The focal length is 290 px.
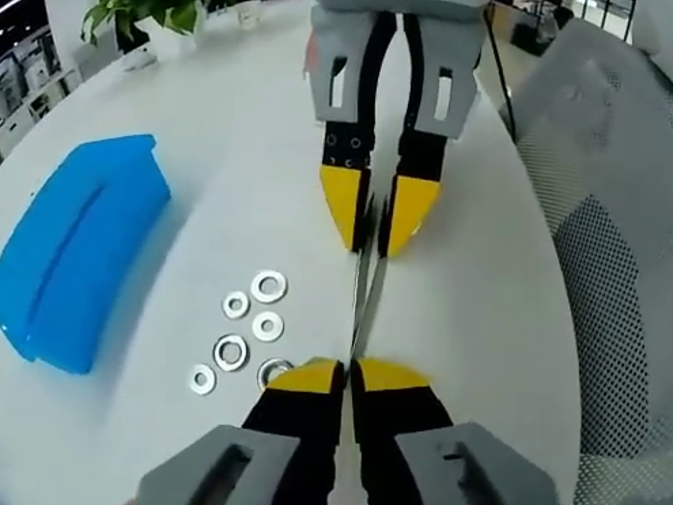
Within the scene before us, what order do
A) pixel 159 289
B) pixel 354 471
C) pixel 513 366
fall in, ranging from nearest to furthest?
pixel 354 471 → pixel 513 366 → pixel 159 289

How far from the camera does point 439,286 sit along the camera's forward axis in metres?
0.148

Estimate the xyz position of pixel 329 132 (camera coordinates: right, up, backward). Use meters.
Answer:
(-0.003, 0.057, -0.129)

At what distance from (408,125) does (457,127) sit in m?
0.023

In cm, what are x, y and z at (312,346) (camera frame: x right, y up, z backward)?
(-1.2, -4.5, -13.3)

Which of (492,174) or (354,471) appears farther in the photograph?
(492,174)

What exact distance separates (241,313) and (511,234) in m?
0.172

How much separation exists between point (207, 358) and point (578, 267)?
0.263 meters

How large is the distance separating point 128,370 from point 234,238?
0.107 metres

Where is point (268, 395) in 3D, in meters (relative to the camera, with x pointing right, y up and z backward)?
(-0.021, -0.044, -0.079)

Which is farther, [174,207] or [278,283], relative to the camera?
[174,207]

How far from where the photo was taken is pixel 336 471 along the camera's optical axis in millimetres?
98

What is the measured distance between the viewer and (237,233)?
17.3 cm

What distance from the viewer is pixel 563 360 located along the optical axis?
115 mm

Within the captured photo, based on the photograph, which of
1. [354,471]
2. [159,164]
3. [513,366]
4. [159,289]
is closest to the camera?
[354,471]

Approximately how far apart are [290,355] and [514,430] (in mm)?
118

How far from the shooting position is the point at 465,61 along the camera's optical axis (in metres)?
0.098

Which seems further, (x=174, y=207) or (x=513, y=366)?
(x=174, y=207)

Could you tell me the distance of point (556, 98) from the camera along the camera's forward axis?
0.196 metres

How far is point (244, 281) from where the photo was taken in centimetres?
15.4

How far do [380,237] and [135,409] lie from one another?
0.167 m

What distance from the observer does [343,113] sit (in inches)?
4.84

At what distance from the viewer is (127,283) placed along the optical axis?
152 mm
